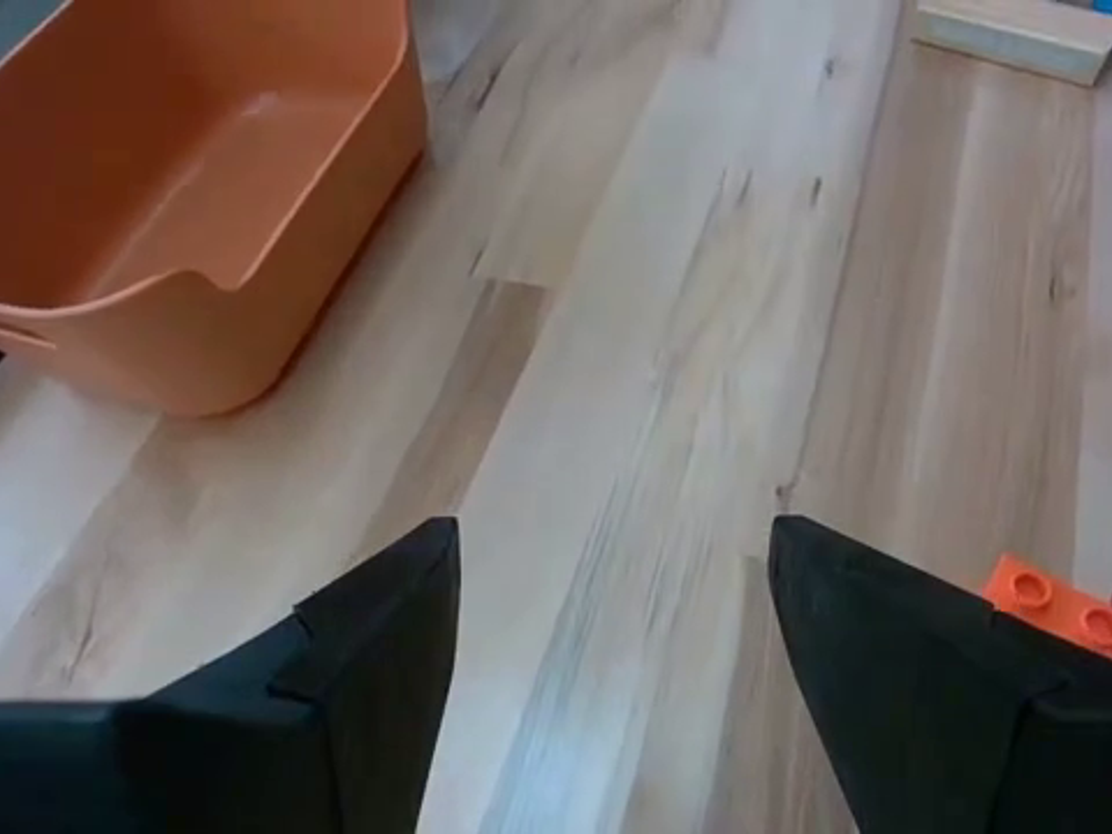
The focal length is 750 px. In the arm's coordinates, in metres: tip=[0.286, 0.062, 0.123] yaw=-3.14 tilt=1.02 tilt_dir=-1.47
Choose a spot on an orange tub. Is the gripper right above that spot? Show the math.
Orange tub: at (123, 216)
Spot straight below the gripper: (657, 757)
Error right in the image ≈ -0.218 m
Error up in the image ≈ 0.231 m
Image right, in the arm's axes = (cos(yaw), sin(yaw)) = (cos(-3.14), sin(-3.14)) = (-1.000, -0.002)
Image up, in the arm's axes = (-sin(yaw), cos(yaw)) = (0.002, -1.000)
Move = error right * image right + error up * image up = -0.218 * (-1.000, -0.002) + 0.231 * (0.002, -1.000) = (0.218, -0.231) m
New position = tip + move = (0.286, 0.062) + (0.218, -0.231) = (0.504, -0.169) m
Distance to move = sqrt(0.218^2 + (-0.231)^2) = 0.318 m
Lined up (within 0.02 m)? 0.318 >= 0.02, so no
